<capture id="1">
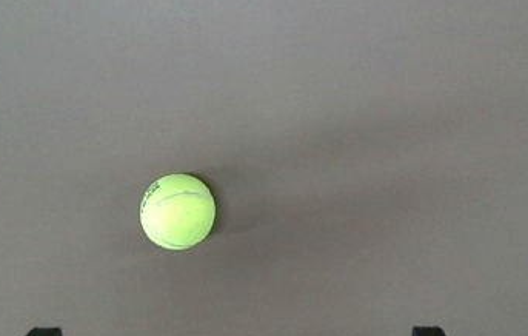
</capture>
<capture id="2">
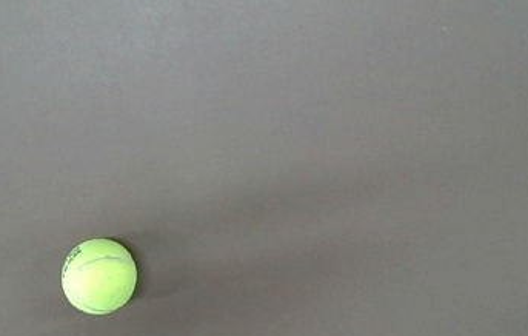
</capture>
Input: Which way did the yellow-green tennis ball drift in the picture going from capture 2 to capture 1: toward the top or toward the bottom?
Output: toward the top
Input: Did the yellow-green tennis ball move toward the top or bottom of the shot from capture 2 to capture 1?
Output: top
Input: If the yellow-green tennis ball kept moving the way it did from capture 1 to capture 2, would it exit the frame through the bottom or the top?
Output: the bottom
